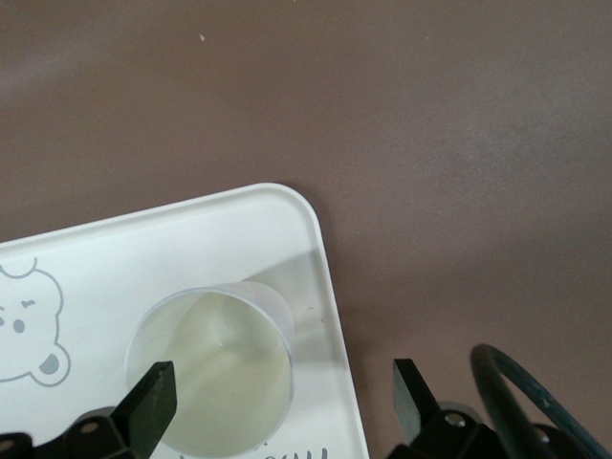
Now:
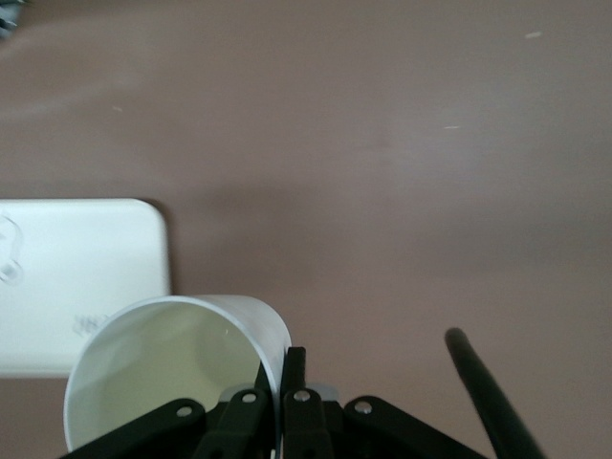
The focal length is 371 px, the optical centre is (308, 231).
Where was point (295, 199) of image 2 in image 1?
[549, 125]
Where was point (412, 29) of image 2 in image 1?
out of view
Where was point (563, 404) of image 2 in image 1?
out of view
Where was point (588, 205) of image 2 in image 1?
out of view
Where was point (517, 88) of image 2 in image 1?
out of view
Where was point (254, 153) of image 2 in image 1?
[457, 59]
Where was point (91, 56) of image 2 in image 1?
out of view
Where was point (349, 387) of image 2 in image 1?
out of view
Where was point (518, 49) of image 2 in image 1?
out of view
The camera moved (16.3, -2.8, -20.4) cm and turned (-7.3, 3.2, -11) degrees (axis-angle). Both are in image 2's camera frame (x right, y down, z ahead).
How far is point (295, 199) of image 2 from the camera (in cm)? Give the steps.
In image 1: (549, 125)
Lens distortion: small
Corrected for the turn = (549, 125) rotated by (7.3, -3.2, 11) degrees = (549, 124)
Shift in x = 549 - 295 = 254 px
Pixels from centre = 549 - 308 = 241 px
Depth = (focal length * move right - pixels from centre * move ahead) / shift = (371 * 16.3 - 241 * (-20.4)) / 254 = (6047.3 - (-4916.4)) / 254 = 10963.7 / 254 = 43.2 cm
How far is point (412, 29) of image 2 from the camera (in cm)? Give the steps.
In image 1: out of view, so can't triangulate
Depth ≈ 39.8 cm
